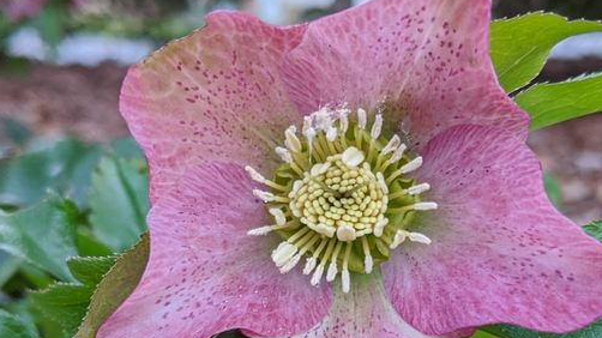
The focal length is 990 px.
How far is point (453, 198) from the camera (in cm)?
13.2
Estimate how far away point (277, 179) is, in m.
0.140
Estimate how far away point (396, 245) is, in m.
0.135
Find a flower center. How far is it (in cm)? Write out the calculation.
Position in the image: (342, 198)
Opposite edges: (312, 281), (375, 114)
Size in pixels = √((375 − 312)² + (281 − 114)²) = 178 px
Actual size ≈ 2.5 cm
Distance from the camera = focal length × actual size ÷ size in pixels = 990 × 2.5 ÷ 178 = 13.9 cm
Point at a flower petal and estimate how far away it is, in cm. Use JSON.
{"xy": [500, 246], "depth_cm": 12.6}
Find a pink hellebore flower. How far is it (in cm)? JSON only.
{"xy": [348, 203], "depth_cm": 13.7}
